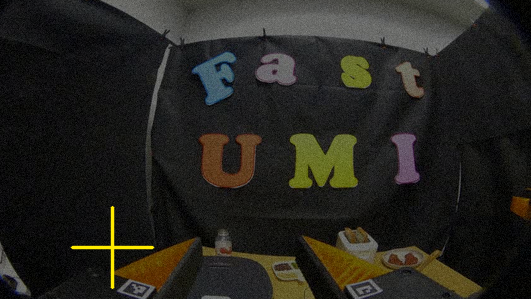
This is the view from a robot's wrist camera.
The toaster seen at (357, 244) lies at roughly 58.4 centimeters from the camera.
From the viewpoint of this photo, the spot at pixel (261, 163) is 98.9 centimeters away.
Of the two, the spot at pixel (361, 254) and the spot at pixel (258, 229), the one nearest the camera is the spot at pixel (361, 254).
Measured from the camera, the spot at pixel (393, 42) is 102.8 centimeters away.
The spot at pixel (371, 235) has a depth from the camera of 84.1 centimeters.
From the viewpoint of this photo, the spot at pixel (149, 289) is 5.7 centimeters away.
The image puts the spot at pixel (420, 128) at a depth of 89.4 centimeters.
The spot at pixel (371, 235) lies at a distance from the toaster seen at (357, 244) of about 36.2 centimeters.
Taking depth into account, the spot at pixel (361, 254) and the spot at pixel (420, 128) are 85.6 centimeters apart.
